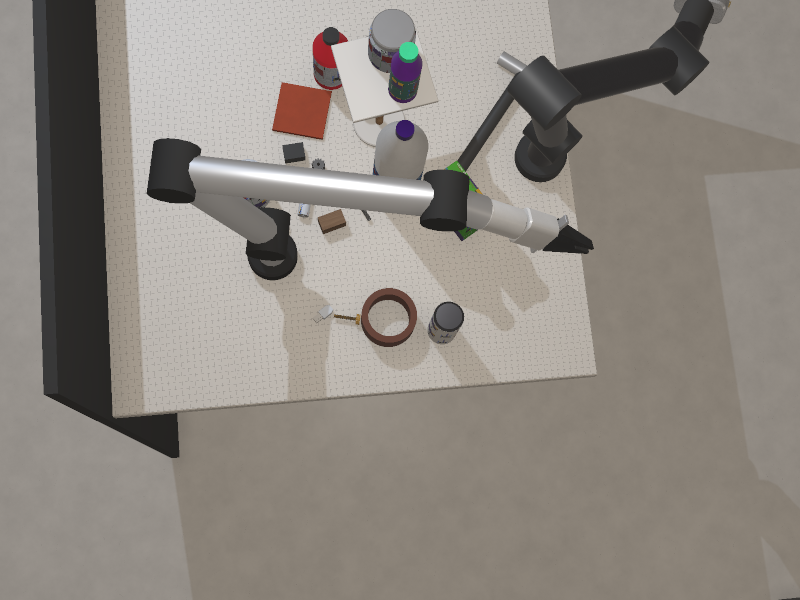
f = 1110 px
(1) Estimate how far the jar seen at column 389, row 37 lies from the bottle seen at column 325, row 58 in the physical scene.
[A] 0.34 meters
[B] 0.16 meters
[C] 0.11 meters
[D] 0.23 meters
Solution: [D]
(2) is the point at column 501, row 545 closer than 5 meters to the camera
[A] Yes
[B] No
Solution: [A]
(3) Estimate the camera's range to the bottle seen at column 325, row 58.
[A] 2.00 meters
[B] 2.92 meters
Solution: [A]
(4) What's the depth to the can seen at column 445, row 322?
[A] 1.90 meters
[B] 1.01 meters
Solution: [A]
(5) Could you work out the distance between the can seen at column 445, row 322 and the point at column 295, row 262?
[A] 0.54 meters
[B] 0.31 meters
Solution: [B]
(6) Please tell me whether the point at column 706, row 48 or the point at column 295, row 151 is farther from the camera.
[A] the point at column 706, row 48
[B] the point at column 295, row 151
Solution: [A]
